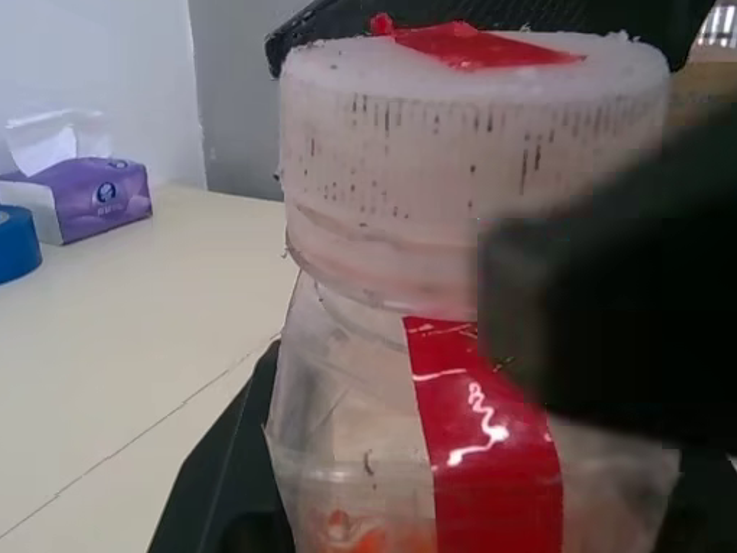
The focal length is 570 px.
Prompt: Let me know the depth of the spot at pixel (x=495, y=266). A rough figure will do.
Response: 6 cm

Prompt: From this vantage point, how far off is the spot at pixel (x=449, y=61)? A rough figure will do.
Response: 6 cm

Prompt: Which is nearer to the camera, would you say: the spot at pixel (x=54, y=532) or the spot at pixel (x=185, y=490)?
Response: the spot at pixel (x=185, y=490)

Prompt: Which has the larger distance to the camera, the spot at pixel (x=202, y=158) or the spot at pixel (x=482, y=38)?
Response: the spot at pixel (x=202, y=158)

